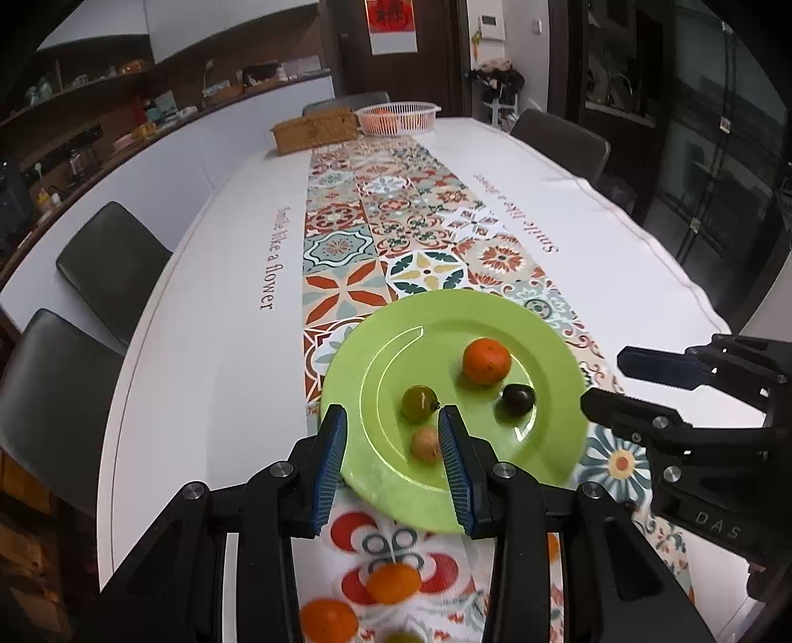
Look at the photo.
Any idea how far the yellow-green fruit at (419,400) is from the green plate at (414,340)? 3 inches
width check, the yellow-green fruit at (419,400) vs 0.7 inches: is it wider Yes
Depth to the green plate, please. 11 inches
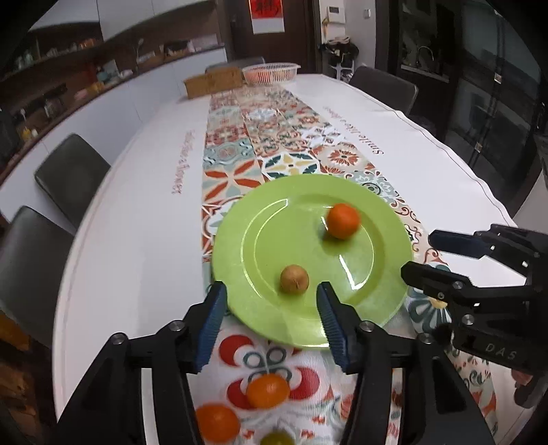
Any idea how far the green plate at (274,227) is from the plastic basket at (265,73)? 32 inches
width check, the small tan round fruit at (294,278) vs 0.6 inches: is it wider Yes
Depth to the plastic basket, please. 28 inches
